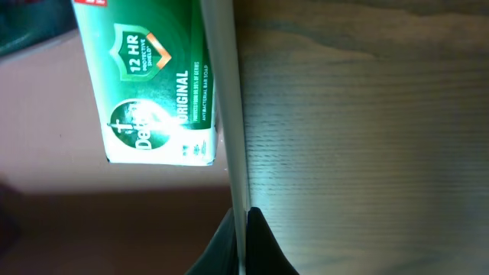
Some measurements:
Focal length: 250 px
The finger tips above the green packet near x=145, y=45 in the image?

No

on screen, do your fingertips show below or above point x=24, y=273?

Above

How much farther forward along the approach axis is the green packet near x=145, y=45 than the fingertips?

44 mm

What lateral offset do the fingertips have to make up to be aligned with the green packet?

Left: 43 mm

